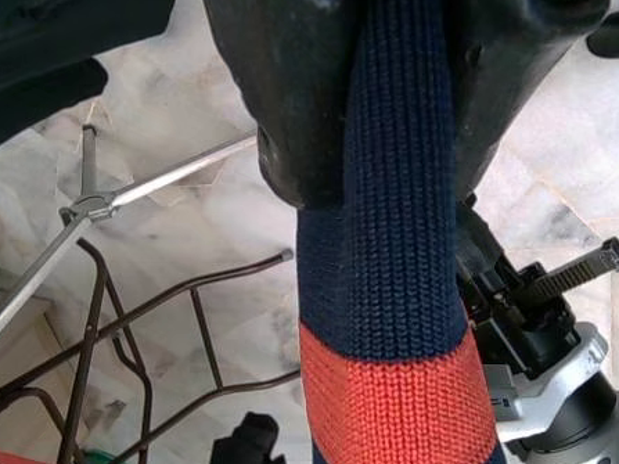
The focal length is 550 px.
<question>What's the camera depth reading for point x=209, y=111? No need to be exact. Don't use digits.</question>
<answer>One hundred six centimetres.</answer>
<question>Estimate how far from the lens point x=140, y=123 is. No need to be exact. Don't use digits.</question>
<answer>One hundred thirteen centimetres.</answer>
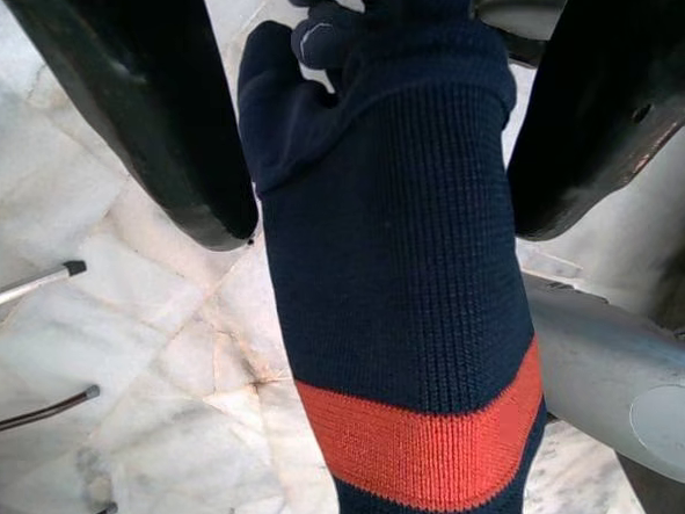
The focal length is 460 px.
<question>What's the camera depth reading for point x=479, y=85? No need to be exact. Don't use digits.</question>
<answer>Seven centimetres.</answer>
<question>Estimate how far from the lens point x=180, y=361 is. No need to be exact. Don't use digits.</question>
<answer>Ninety-eight centimetres.</answer>
